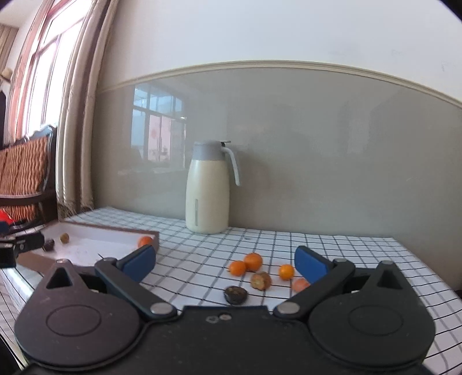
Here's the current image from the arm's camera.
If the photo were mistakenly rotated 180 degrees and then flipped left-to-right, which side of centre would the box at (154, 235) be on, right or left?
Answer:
left
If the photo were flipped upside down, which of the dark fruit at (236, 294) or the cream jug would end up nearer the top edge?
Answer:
the dark fruit
